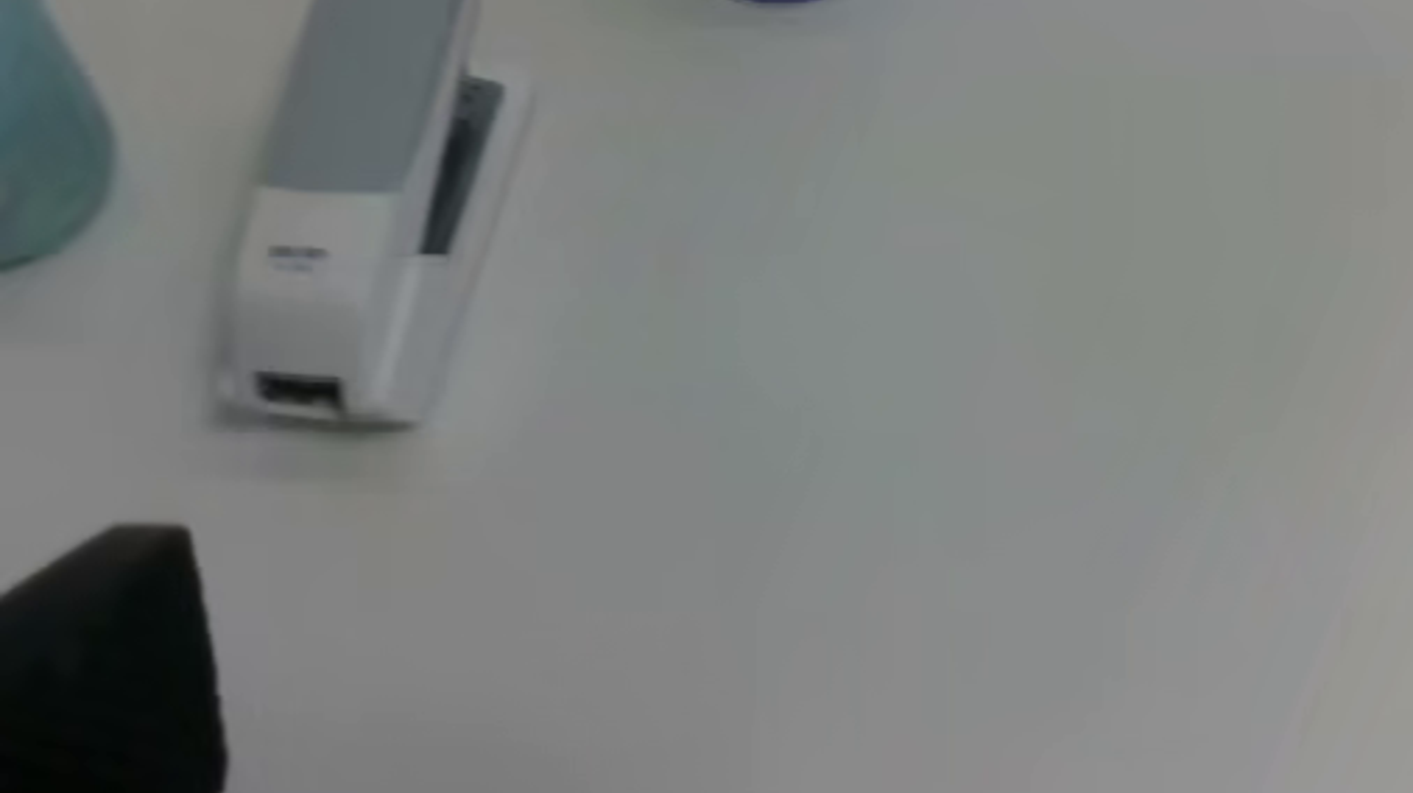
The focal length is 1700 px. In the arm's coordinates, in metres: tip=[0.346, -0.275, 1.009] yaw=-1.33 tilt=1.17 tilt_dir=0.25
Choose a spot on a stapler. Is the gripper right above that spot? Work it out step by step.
Stapler: pixel (378, 163)
Where the gripper would land: below the picture
Offset right in the picture ≈ -0.120 m
Offset up in the picture ≈ 0.235 m
Picture right, in the arm's axes = (cos(yaw), sin(yaw)) = (cos(-1.33), sin(-1.33)) = (0.238, -0.971)
Picture up, in the arm's axes = (-sin(yaw), cos(yaw)) = (0.971, 0.238)
Move = offset right × picture right + offset up × picture up = -0.120 × (0.238, -0.971) + 0.235 × (0.971, 0.238) = (0.200, 0.172) m
New position = tip + move = (0.346, -0.275) + (0.200, 0.172) = (0.546, -0.103) m
Distance to move = √(0.200² + 0.172²) = 0.264 m
Lined up (within 0.02 m)? 0.264 ≥ 0.02, so no
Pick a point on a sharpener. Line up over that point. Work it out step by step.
Sharpener: pixel (43, 138)
Where the gripper would land: below the picture
Offset right in the picture ≈ -0.224 m
Offset up in the picture ≈ 0.278 m
Picture right, in the arm's axes = (cos(yaw), sin(yaw)) = (cos(-1.33), sin(-1.33)) = (0.238, -0.971)
Picture up, in the arm's axes = (-sin(yaw), cos(yaw)) = (0.971, 0.238)
Move = offset right × picture right + offset up × picture up = -0.224 × (0.238, -0.971) + 0.278 × (0.971, 0.238) = (0.217, 0.284) m
New position = tip + move = (0.346, -0.275) + (0.217, 0.284) = (0.563, 0.009) m
Distance to move = √(0.217² + 0.284²) = 0.357 m
Already lined up (within 0.02 m)? 0.357 ≥ 0.02, so no
